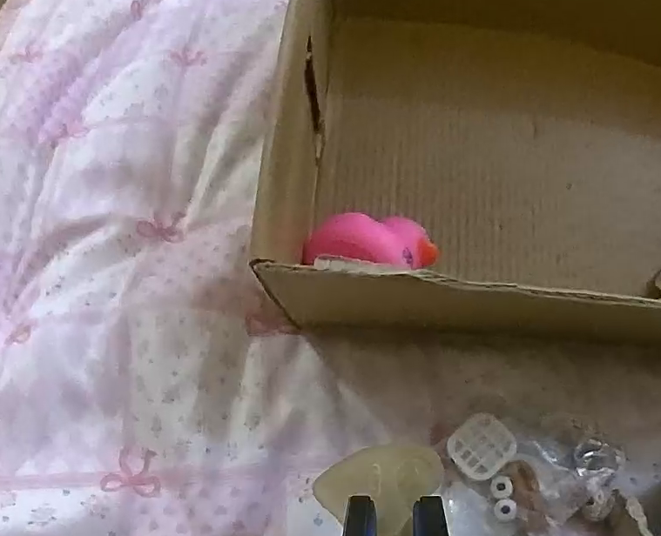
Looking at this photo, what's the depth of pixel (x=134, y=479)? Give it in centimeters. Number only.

18.2

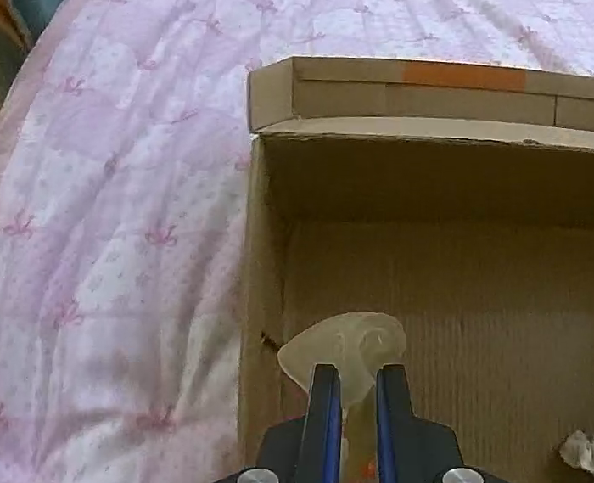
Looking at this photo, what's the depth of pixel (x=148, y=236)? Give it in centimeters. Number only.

36.4

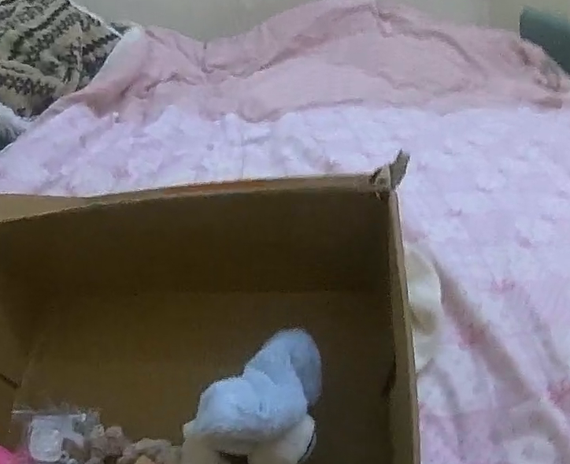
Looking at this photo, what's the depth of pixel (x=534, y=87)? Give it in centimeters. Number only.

108.9

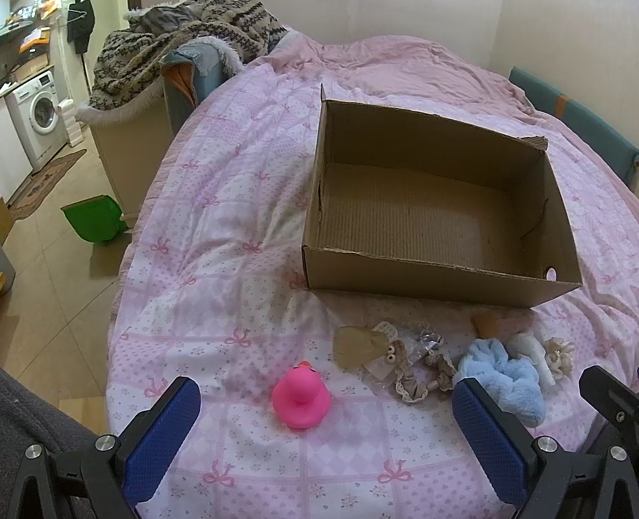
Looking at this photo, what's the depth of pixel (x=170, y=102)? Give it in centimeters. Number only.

49.3

